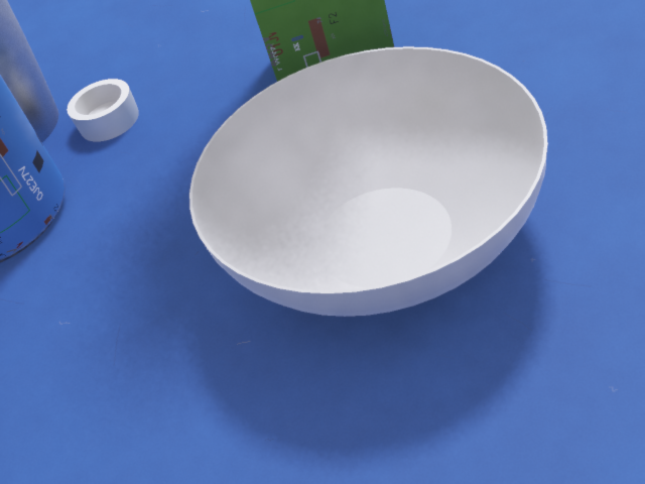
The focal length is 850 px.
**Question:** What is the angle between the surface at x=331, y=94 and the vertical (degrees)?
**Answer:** Roughly 27 degrees.

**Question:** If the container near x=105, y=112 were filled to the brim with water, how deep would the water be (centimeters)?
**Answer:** Roughly 1 centimetre.

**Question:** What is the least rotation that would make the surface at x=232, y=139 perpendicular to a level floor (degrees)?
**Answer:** Roughly 13 degrees.

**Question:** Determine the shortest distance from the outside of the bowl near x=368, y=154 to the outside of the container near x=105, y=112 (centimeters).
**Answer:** Roughly 11 centimetres.

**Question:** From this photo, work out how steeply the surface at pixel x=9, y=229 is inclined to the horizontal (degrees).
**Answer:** Roughly 90 degrees.

